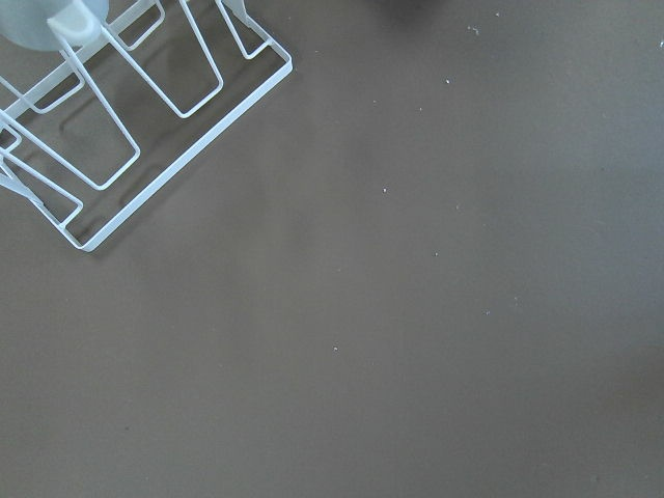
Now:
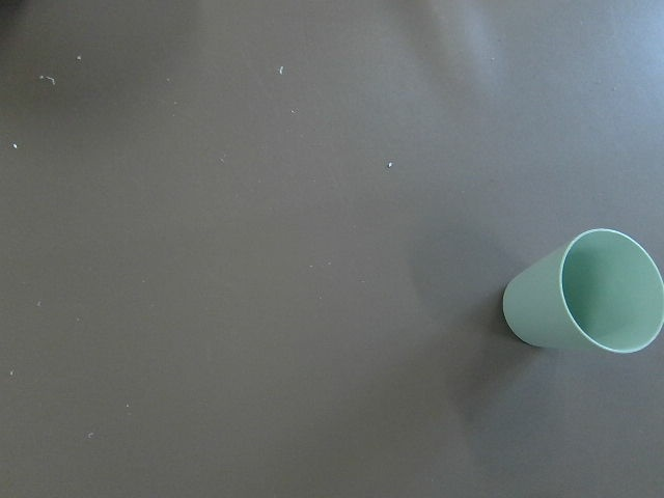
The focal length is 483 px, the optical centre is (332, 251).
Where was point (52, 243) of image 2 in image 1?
[470, 162]
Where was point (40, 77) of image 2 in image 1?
[468, 28]
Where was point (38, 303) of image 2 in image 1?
[458, 206]
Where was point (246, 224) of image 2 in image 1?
[619, 174]
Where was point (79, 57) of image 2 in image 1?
[497, 14]
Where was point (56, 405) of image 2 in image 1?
[465, 284]
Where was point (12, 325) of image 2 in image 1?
[439, 219]
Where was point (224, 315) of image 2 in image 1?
[594, 246]
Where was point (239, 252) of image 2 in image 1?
[611, 197]
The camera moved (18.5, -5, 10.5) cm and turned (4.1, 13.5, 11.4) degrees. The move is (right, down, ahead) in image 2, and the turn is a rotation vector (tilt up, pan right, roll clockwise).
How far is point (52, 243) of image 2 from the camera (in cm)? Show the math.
In image 1: (470, 162)
Lens distortion: small
With the camera's turn undone = (470, 162) rotated by (-4.1, -13.5, -11.4) degrees = (337, 186)
Disparity in x = 337 − 52 = 285 px
Pixels from centre = 337 − 332 = 5 px
Depth = (focal length × move right − pixels from centre × move ahead) / disparity = (483 × 18.5 − 5 × 10.5) / 285 = (8935.5 − 52.5) / 285 = 8883 / 285 = 31.2 cm
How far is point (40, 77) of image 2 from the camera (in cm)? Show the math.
In image 1: (468, 28)
Lens distortion: small
With the camera's turn undone = (468, 28) rotated by (-4.1, -13.5, -11.4) degrees = (309, 64)
Disparity in x = 309 − 40 = 269 px
Pixels from centre = 309 − 332 = -23 px
Depth = (focal length × move right − pixels from centre × move ahead) / disparity = (483 × 18.5 − (-23) × 10.5) / 269 = (8935.5 − (-241.5)) / 269 = 9177 / 269 = 34.1 cm
